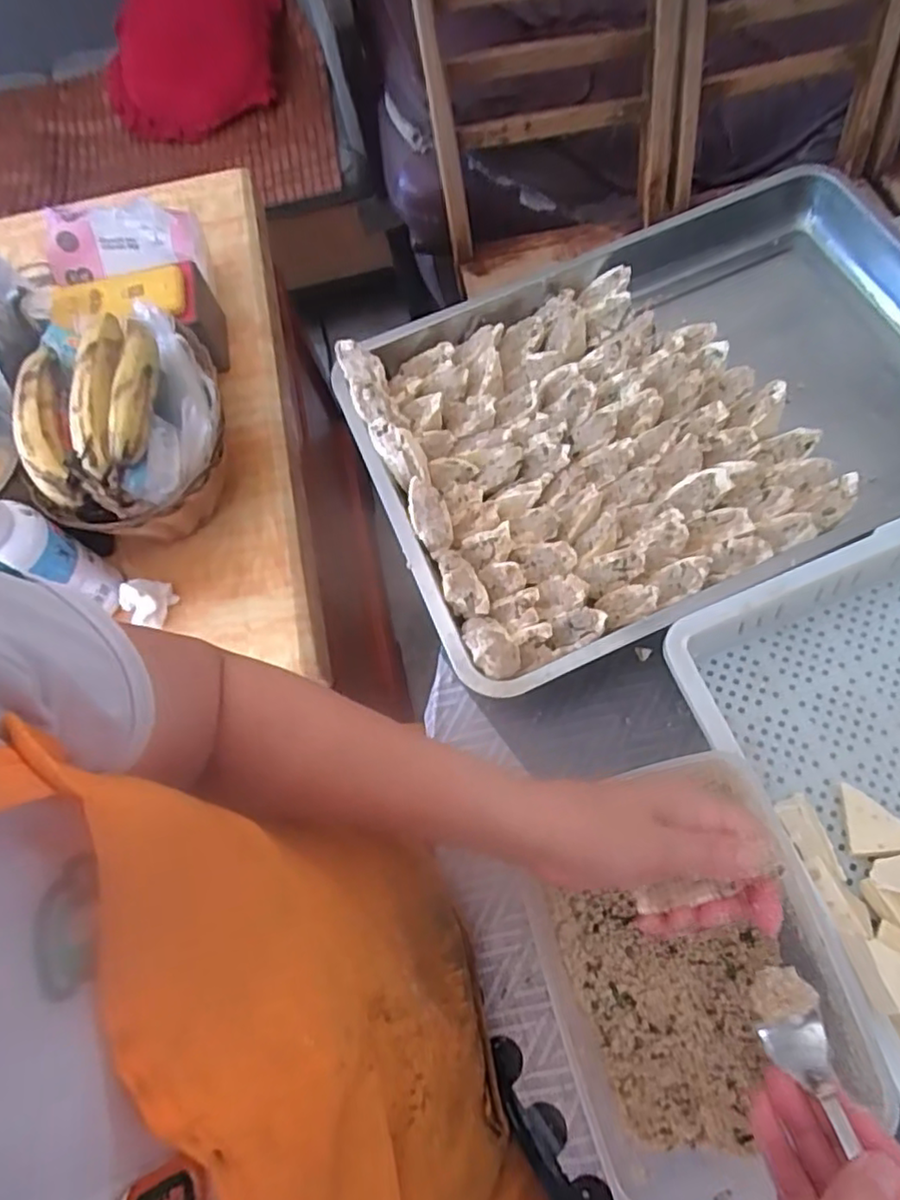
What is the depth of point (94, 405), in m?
0.588
